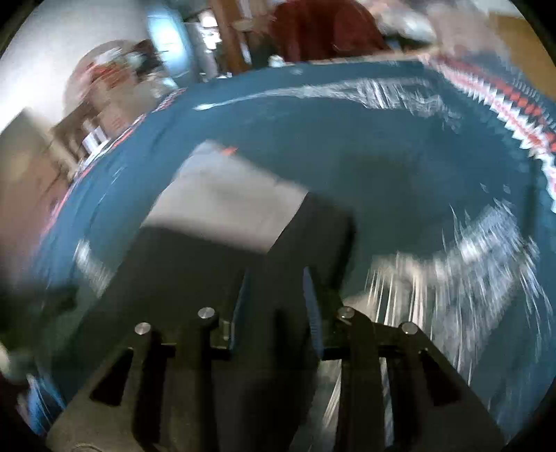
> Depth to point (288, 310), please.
Approx. 15.2 centimeters.
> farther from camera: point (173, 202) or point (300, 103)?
Point (300, 103).
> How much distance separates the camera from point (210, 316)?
Approx. 7.7 centimeters.
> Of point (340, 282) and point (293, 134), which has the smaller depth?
Point (340, 282).
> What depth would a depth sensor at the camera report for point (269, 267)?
Approx. 17.6 centimeters.
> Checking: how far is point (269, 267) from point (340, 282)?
Approx. 6.1 centimeters.
